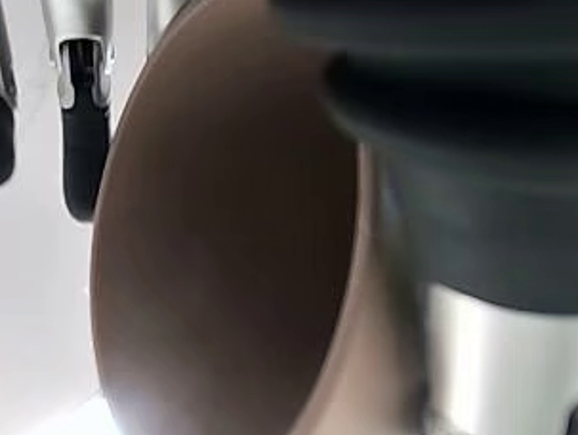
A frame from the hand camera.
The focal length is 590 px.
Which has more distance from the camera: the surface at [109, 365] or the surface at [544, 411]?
The surface at [109, 365].
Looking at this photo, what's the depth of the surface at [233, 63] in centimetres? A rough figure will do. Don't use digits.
Twelve centimetres.
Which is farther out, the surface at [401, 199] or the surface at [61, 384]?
The surface at [61, 384].
